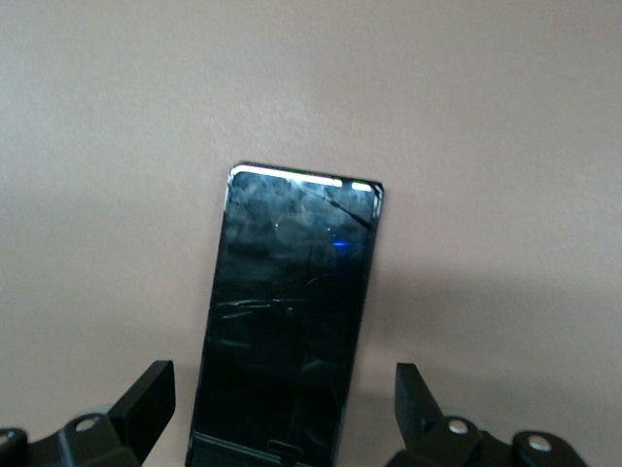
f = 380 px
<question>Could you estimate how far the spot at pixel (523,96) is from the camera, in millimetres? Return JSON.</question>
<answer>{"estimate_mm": 173}</answer>
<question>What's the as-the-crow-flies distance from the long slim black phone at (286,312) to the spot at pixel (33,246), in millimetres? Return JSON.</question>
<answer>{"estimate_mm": 139}</answer>
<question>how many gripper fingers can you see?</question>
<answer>there are two gripper fingers.</answer>
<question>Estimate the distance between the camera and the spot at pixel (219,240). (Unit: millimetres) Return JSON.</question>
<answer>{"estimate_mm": 188}</answer>
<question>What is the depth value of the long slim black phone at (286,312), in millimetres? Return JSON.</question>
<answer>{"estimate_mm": 182}</answer>
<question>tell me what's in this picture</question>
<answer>a shiny black phone lies on a plain beige surface, with the two black fingers of a gripper at the bottom edge.</answer>
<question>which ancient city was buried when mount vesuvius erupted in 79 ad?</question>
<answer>pompeii, along with herculaneum</answer>
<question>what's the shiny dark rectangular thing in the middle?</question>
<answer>it looks like a phone.</answer>
